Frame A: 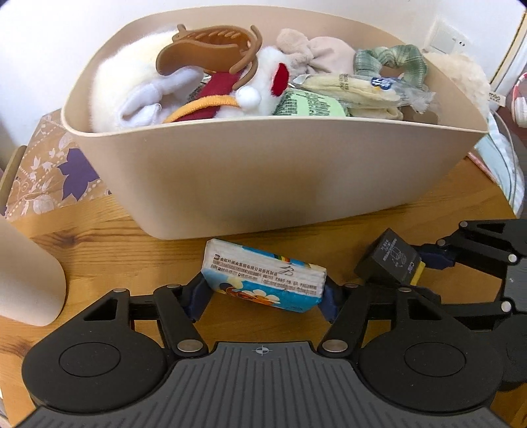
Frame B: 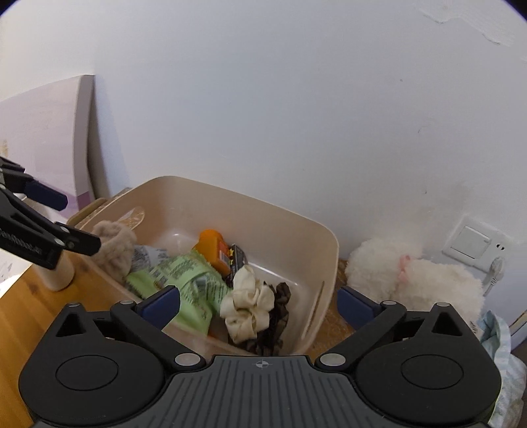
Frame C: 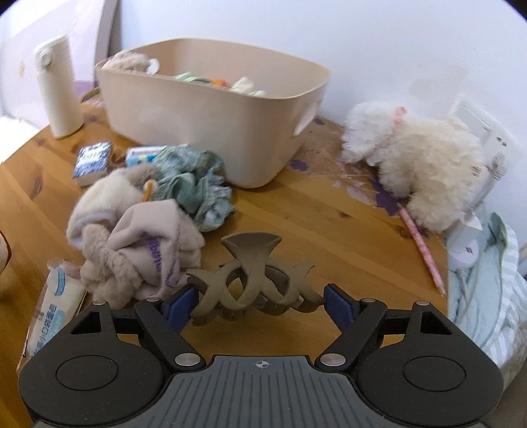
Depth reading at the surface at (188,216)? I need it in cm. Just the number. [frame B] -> 39.6
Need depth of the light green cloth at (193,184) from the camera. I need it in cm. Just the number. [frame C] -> 20.0
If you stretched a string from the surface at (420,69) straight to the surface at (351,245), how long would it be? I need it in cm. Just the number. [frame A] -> 19.2
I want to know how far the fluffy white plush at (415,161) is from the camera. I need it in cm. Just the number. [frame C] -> 26.5
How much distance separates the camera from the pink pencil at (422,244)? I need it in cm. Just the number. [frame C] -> 26.4
